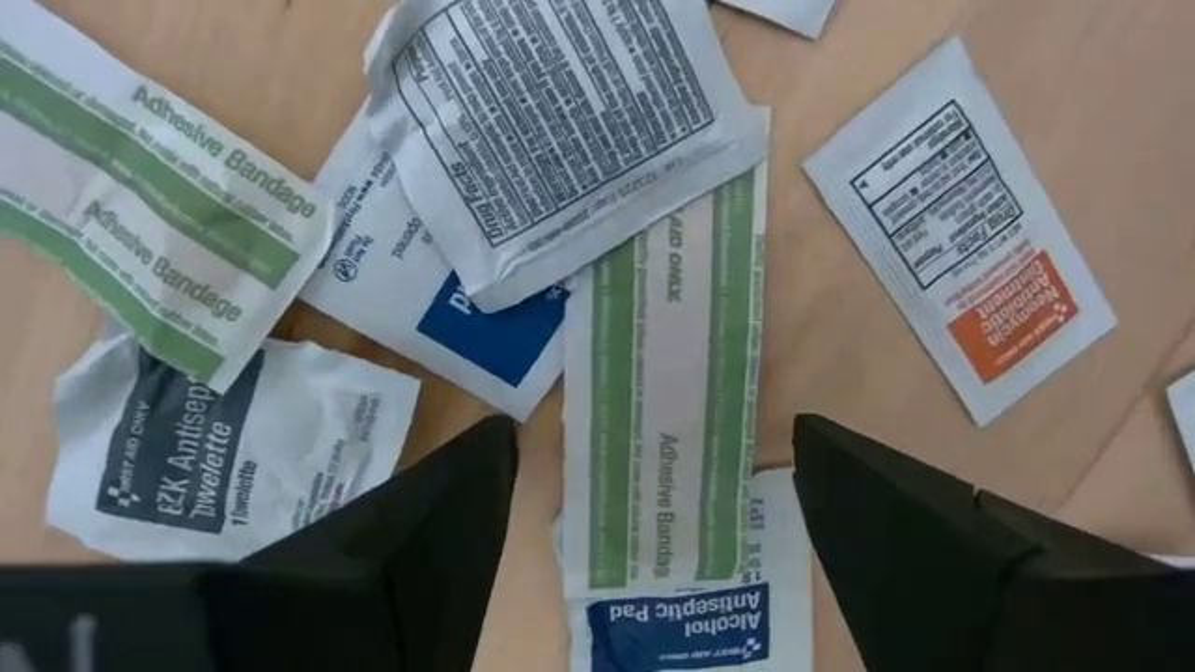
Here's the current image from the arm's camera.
Query: If the gripper were lined up over the orange-print packet at pixel [923, 176] but meant to reach the green strip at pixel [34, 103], which way should it shift in the image, left or right?
Result: Left.
Query: Taking x to grow rightward, would the offset dx = x_centre - x_object for the green strip be negative or positive?
Result: Positive.
